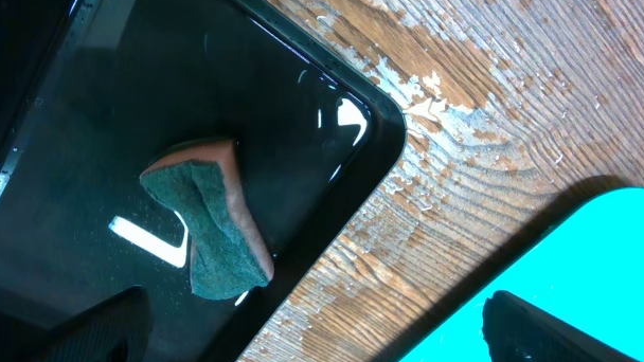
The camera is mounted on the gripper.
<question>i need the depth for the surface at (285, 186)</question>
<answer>About 22.0 centimetres.</answer>
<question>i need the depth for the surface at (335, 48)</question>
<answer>About 19.8 centimetres.</answer>
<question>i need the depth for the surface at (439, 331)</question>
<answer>About 27.5 centimetres.</answer>
